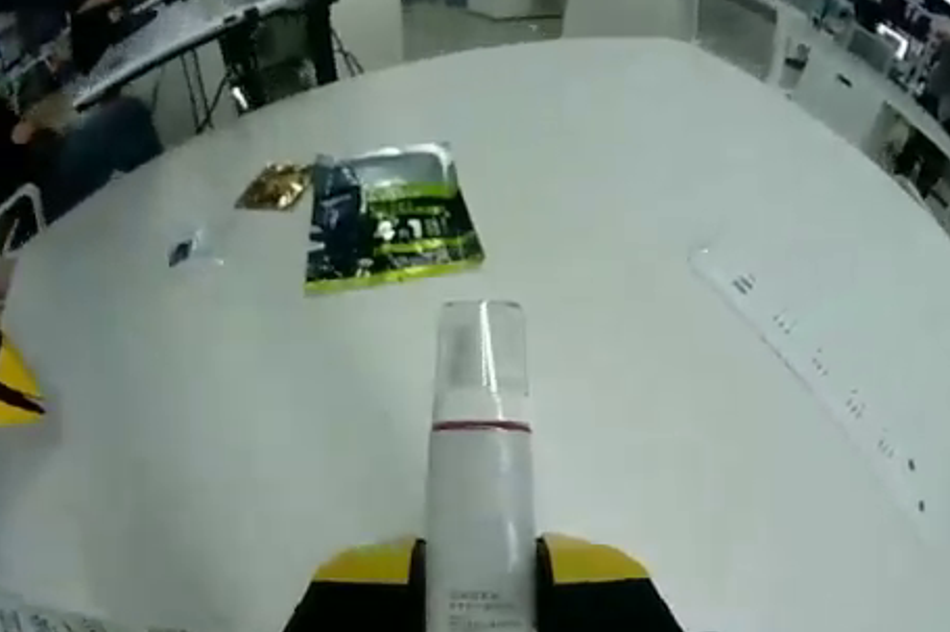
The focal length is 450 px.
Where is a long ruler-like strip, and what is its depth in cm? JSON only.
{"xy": [825, 376], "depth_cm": 24.6}
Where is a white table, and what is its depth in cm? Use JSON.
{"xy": [700, 178], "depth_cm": 36.4}
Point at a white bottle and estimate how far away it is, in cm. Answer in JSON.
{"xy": [479, 512], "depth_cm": 10.0}
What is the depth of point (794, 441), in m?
0.22
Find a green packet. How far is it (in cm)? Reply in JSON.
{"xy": [391, 220], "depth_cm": 30.2}
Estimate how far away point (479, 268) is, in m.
0.28
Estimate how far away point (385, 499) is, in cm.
19.9
